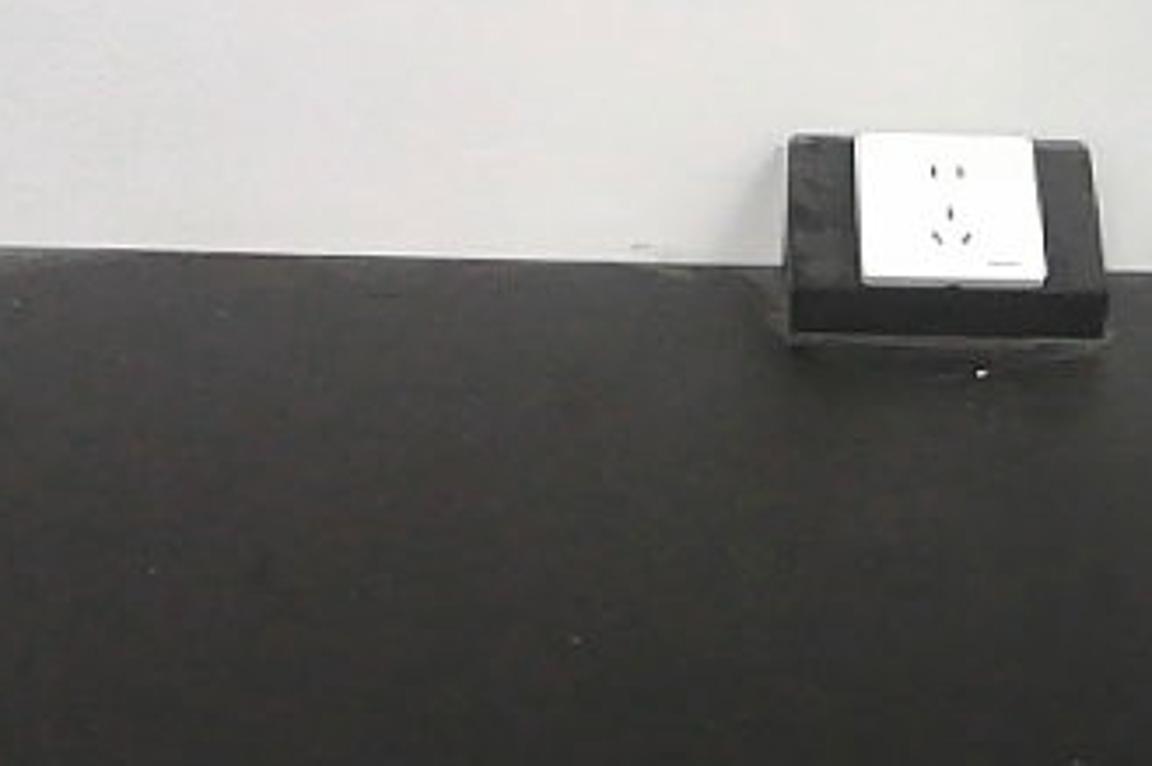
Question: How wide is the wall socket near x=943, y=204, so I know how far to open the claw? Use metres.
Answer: 0.084

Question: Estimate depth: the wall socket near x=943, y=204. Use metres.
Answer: 0.804

